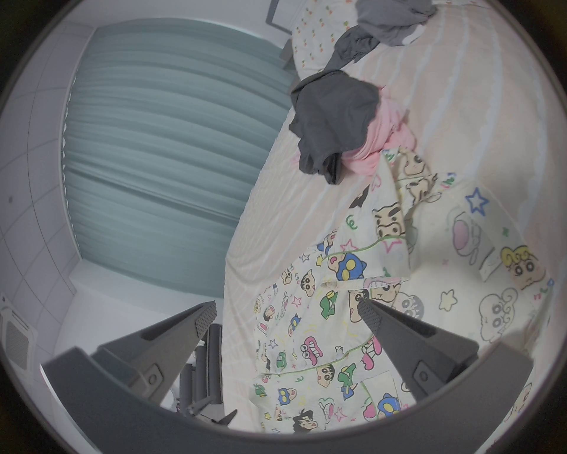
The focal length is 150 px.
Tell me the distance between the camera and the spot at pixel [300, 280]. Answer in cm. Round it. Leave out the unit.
32
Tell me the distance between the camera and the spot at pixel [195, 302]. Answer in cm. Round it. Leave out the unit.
211
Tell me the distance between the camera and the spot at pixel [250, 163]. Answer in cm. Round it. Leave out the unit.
135
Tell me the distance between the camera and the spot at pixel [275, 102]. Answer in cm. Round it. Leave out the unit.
113
